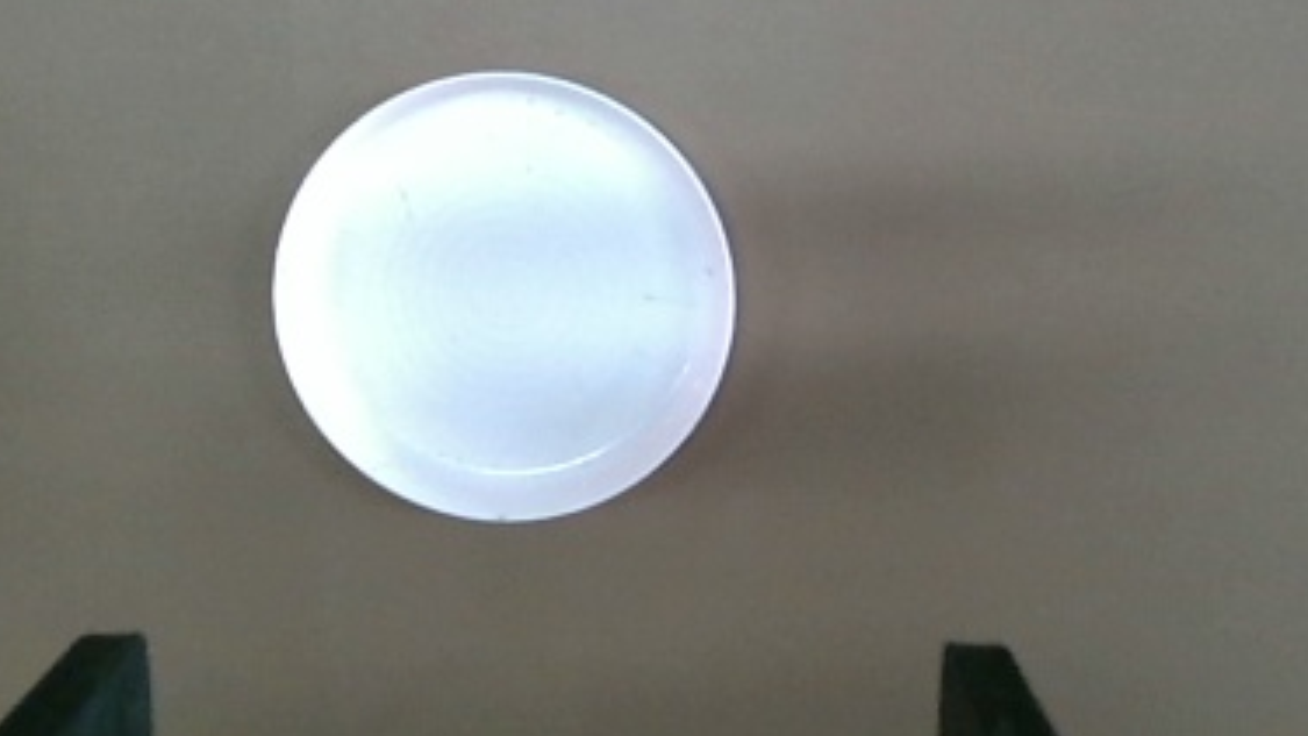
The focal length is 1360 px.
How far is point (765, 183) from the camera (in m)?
0.553
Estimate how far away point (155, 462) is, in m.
0.571
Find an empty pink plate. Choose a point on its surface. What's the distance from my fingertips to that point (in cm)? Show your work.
Where the fingertips would meet: at (558, 676), depth ≈ 16.4 cm
Empty pink plate: at (504, 291), depth ≈ 55.6 cm
Ahead = object depth − fingertip depth = 55.6 − 16.4 = 39.2 cm
Right of the fingertips ≈ -4.8 cm
Down from the fingertips ≈ -1.6 cm
Total distance = √(ahead² + right² + down²) = √(39.2² + (-4.8)² + (-1.6)²) = 39.5 cm
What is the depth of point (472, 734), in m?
0.589
